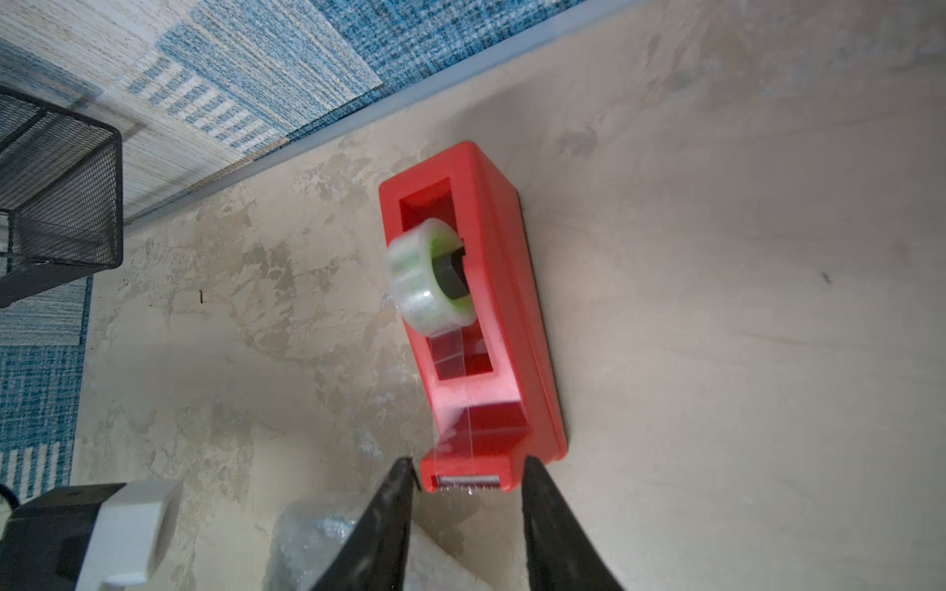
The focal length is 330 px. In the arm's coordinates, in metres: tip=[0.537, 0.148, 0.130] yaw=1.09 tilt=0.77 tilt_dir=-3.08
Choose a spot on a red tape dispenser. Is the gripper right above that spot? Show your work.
Red tape dispenser: at (482, 317)
Spot straight below the gripper: (530, 438)
Offset right in the picture ≈ -0.017 m
Offset up in the picture ≈ 0.050 m
Picture right, in the arm's axes = (cos(yaw), sin(yaw)) = (cos(1.09), sin(1.09)) = (0.462, 0.887)
Picture up, in the arm's axes = (-sin(yaw), cos(yaw)) = (-0.887, 0.462)
Move = offset right * picture right + offset up * picture up = -0.017 * (0.462, 0.887) + 0.050 * (-0.887, 0.462) = (-0.052, 0.008) m
Target = tip + move = (0.537, 0.148) + (-0.052, 0.008) = (0.485, 0.156) m
Length of the move = sqrt((-0.052)^2 + 0.008^2) = 0.053 m
Lined up (within 0.02 m)? 0.053 >= 0.02, so no
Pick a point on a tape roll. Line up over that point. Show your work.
Tape roll: at (431, 278)
Spot straight below the gripper: (530, 438)
Offset right in the picture ≈ -0.032 m
Offset up in the picture ≈ 0.063 m
Picture right, in the arm's axes = (cos(yaw), sin(yaw)) = (cos(1.09), sin(1.09)) = (0.462, 0.887)
Picture up, in the arm's axes = (-sin(yaw), cos(yaw)) = (-0.887, 0.462)
Move = offset right * picture right + offset up * picture up = -0.032 * (0.462, 0.887) + 0.063 * (-0.887, 0.462) = (-0.071, 0.001) m
Target = tip + move = (0.537, 0.148) + (-0.071, 0.001) = (0.466, 0.149) m
Length of the move = sqrt((-0.071)^2 + 0.001^2) = 0.071 m
Already lined up (within 0.02 m)? 0.071 >= 0.02, so no
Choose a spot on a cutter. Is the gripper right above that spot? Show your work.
Cutter: at (468, 480)
Spot straight below the gripper: (530, 438)
Offset right in the picture ≈ -0.022 m
Offset up in the picture ≈ -0.015 m
Picture right, in the arm's axes = (cos(yaw), sin(yaw)) = (cos(1.09), sin(1.09)) = (0.462, 0.887)
Picture up, in the arm's axes = (-sin(yaw), cos(yaw)) = (-0.887, 0.462)
Move = offset right * picture right + offset up * picture up = -0.022 * (0.462, 0.887) + (-0.015) * (-0.887, 0.462) = (0.003, -0.026) m
Target = tip + move = (0.537, 0.148) + (0.003, -0.026) = (0.540, 0.122) m
Length of the move = sqrt(0.003^2 + (-0.026)^2) = 0.026 m
Lined up (within 0.02 m)? 0.026 >= 0.02, so no
